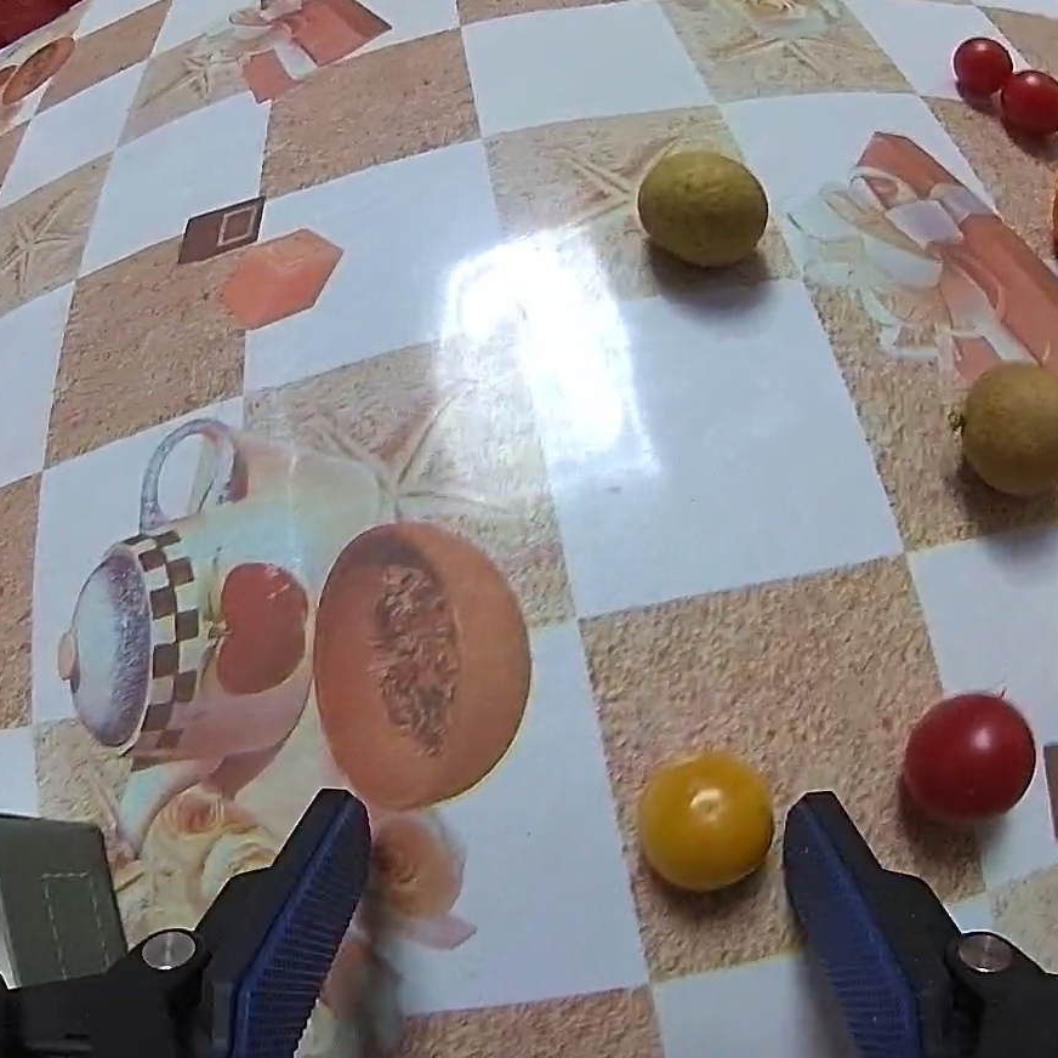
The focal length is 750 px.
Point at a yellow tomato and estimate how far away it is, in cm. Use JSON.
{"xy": [703, 808], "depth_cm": 10.7}
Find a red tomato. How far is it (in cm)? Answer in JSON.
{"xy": [973, 749], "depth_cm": 10.4}
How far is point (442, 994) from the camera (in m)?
0.119
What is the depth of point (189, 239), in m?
0.171
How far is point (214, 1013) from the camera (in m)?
0.065
